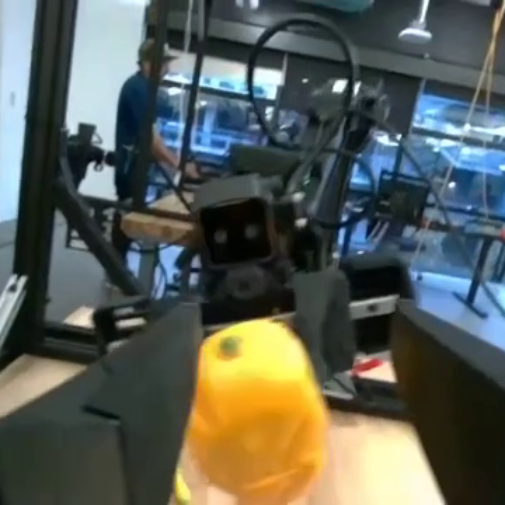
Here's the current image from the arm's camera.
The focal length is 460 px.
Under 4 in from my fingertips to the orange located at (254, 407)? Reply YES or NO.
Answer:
YES
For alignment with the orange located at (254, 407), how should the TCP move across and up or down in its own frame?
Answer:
0.5 in to the left, then 1.8 in down
